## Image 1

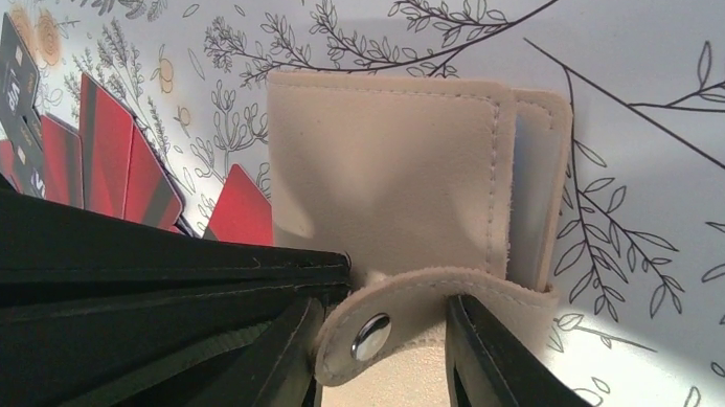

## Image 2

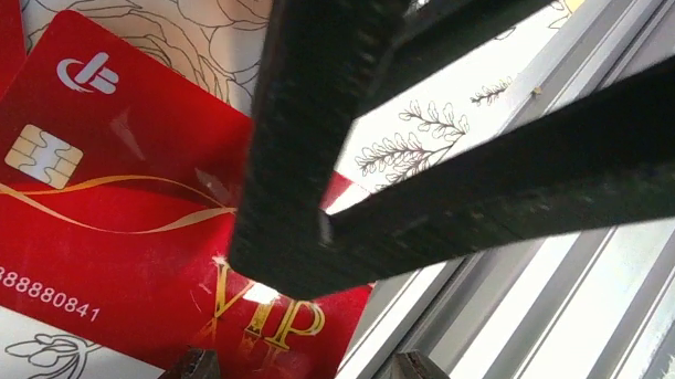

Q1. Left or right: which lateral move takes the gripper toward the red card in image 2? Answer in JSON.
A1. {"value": "left"}

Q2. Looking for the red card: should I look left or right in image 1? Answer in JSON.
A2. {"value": "left"}

